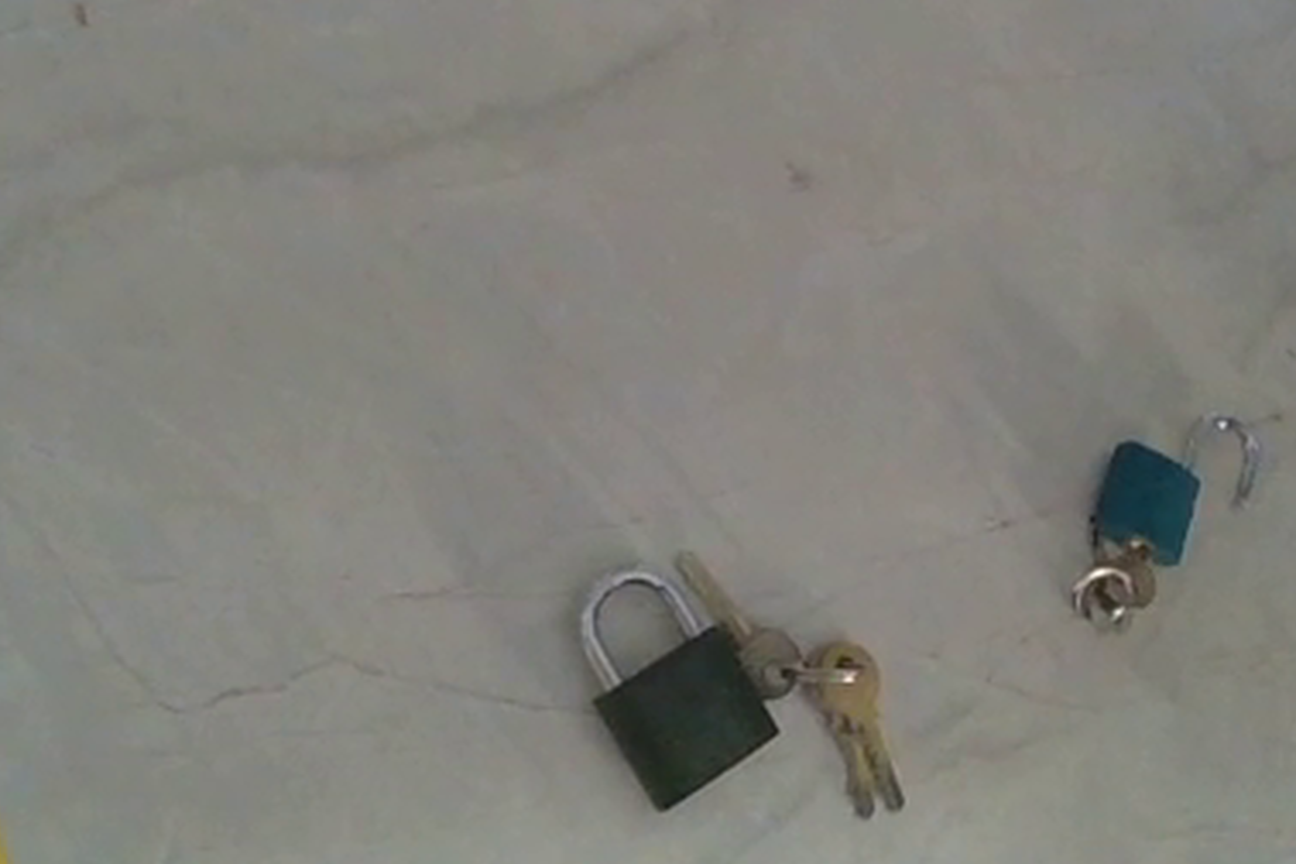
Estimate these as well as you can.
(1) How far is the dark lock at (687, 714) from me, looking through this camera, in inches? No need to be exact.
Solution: 12 inches.
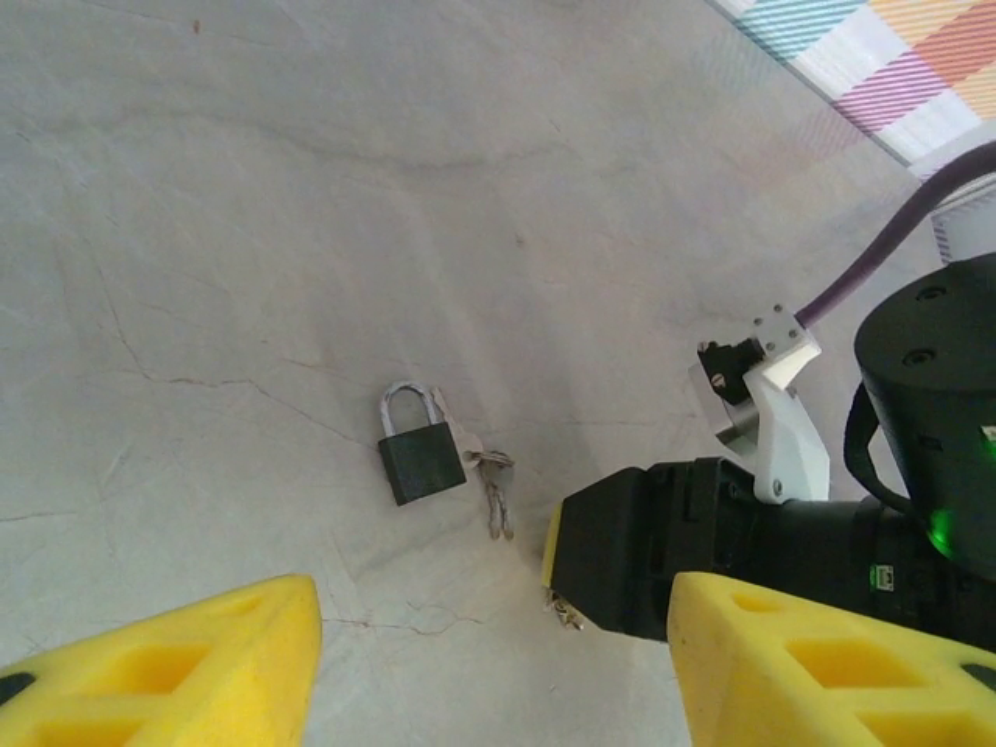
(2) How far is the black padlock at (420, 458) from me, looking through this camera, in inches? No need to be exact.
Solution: 10 inches.
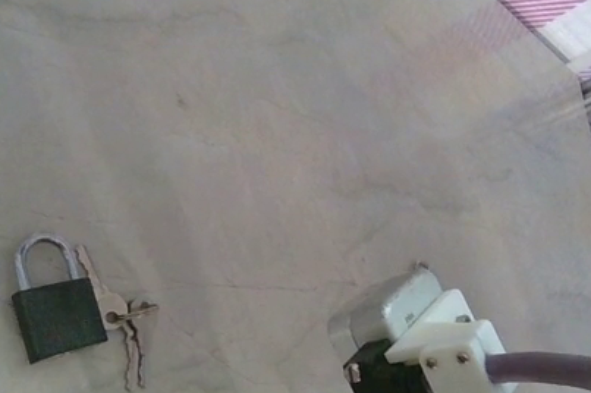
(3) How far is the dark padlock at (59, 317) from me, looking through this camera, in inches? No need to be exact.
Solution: 9 inches.
